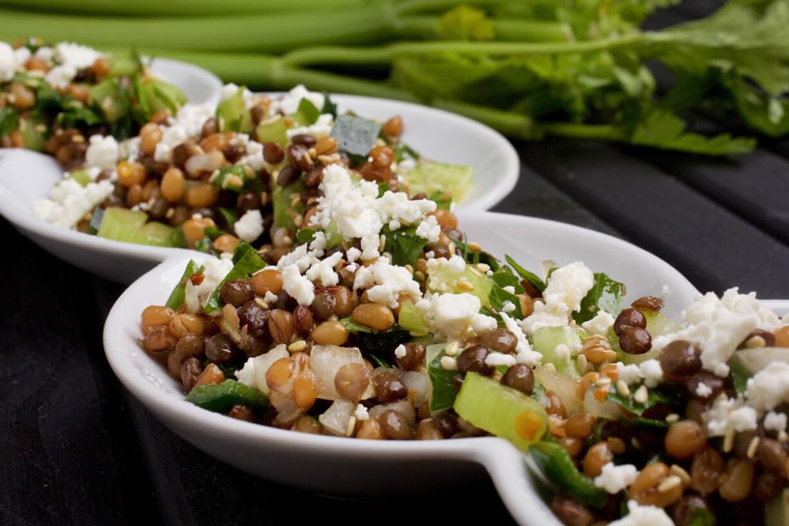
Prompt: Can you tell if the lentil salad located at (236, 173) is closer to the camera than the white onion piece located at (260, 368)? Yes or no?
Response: No.

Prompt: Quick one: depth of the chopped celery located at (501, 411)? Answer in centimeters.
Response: It's 20.8 cm away.

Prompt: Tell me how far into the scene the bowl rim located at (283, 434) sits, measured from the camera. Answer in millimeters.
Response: Approximately 204 mm.

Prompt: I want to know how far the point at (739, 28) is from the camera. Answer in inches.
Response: Maybe 15.7 in.

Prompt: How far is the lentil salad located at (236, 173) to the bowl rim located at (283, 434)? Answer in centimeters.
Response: Looks like 10.4 cm.

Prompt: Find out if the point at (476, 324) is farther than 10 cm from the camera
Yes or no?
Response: Yes.

